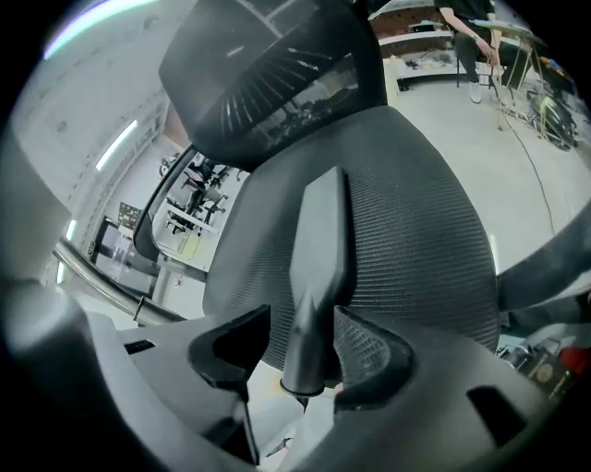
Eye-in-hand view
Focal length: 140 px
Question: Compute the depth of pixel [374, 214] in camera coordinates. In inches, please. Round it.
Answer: approx. 5 inches

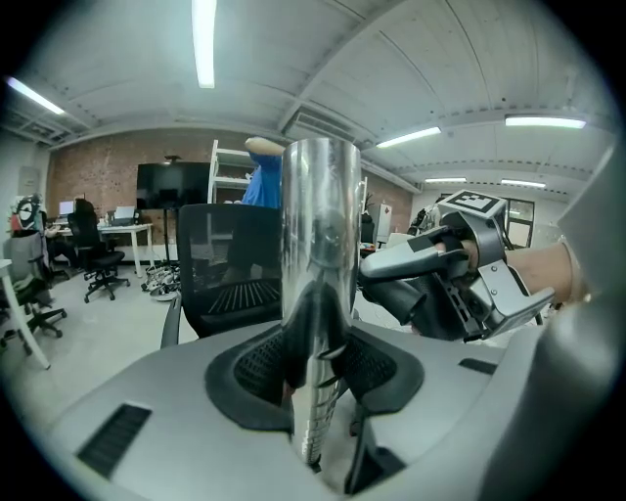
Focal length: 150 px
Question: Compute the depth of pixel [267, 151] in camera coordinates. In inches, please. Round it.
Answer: approx. 32 inches

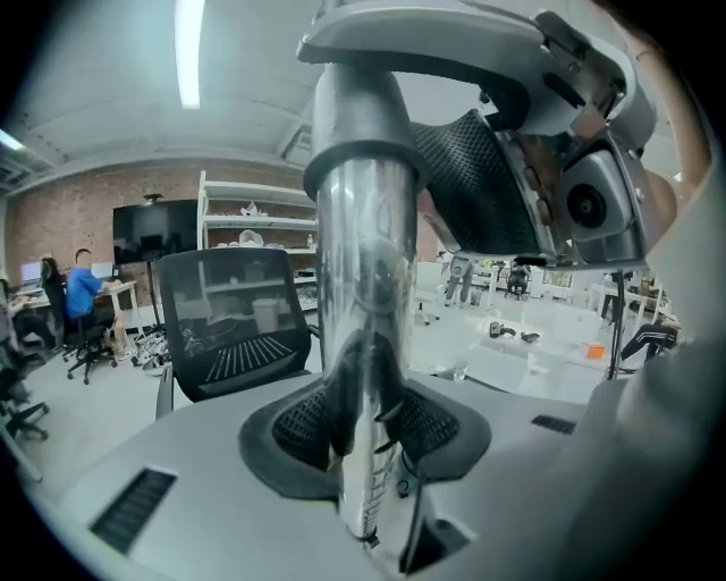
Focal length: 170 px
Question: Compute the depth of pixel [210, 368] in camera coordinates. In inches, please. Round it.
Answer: approx. 17 inches

